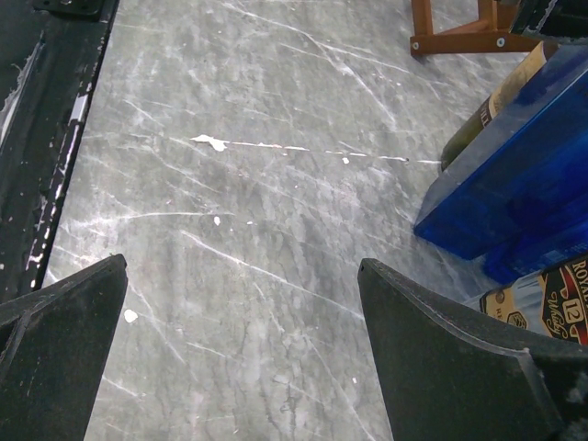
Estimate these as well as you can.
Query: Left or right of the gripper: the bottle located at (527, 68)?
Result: right
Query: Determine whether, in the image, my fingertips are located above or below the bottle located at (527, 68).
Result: below
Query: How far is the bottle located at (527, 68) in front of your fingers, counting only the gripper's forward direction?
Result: about 7.4 inches
